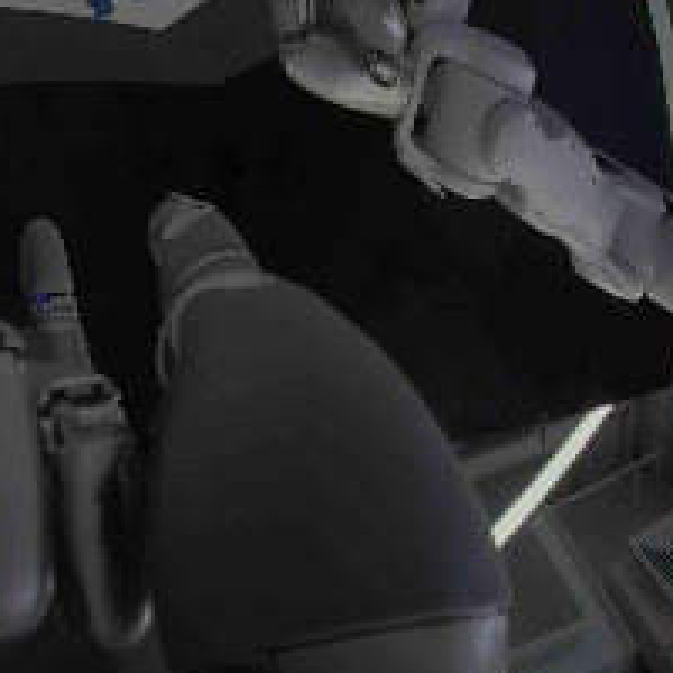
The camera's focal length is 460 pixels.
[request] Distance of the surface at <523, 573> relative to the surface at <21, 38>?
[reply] The surface at <21, 38> and the surface at <523, 573> are 2.94 metres apart.
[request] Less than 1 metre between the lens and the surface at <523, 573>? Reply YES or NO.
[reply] NO
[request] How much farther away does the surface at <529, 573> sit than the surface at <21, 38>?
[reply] The surface at <529, 573> is farther from the camera than the surface at <21, 38> by 2.24 metres.
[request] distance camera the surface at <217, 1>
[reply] The range from the camera to the surface at <217, 1> is 0.44 metres.
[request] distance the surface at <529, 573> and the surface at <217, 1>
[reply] As the crow flies, the surface at <529, 573> to the surface at <217, 1> is 2.81 metres.
